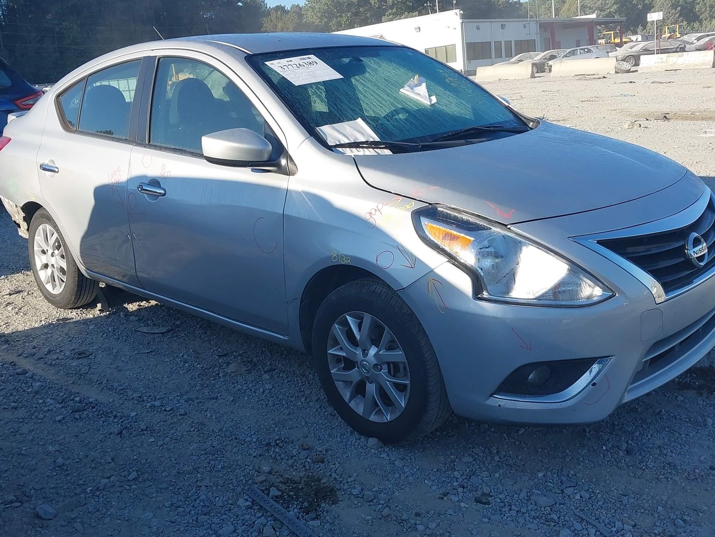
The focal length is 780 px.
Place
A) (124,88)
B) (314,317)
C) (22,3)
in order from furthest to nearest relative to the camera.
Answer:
1. (22,3)
2. (124,88)
3. (314,317)

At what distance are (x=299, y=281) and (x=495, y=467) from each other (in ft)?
3.94

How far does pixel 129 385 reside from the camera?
4378 millimetres

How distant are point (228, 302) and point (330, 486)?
1.23 m

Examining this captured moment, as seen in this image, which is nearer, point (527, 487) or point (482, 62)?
point (527, 487)

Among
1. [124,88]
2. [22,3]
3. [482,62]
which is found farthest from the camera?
[482,62]

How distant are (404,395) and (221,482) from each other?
0.87 metres

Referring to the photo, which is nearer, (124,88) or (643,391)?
(643,391)

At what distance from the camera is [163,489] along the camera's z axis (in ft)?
10.9

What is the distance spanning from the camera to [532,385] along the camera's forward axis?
3045 mm

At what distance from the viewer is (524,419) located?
120 inches

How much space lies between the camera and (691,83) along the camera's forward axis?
22908 millimetres

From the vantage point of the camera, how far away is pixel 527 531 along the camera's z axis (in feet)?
9.47

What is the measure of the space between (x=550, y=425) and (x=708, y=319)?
0.98 meters

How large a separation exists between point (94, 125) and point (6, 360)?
1.56m

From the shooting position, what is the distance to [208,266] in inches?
161

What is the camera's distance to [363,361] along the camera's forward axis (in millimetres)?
3421

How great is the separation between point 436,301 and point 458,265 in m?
0.17

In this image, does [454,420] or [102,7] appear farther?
[102,7]

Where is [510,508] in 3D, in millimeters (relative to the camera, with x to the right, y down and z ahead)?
(600, 936, 3038)

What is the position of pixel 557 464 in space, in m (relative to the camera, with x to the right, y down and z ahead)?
(0.85, 0.84, 3.31)

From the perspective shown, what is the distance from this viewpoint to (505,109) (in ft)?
15.3

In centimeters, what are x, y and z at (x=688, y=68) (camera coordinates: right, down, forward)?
(1401, -848, 3270)
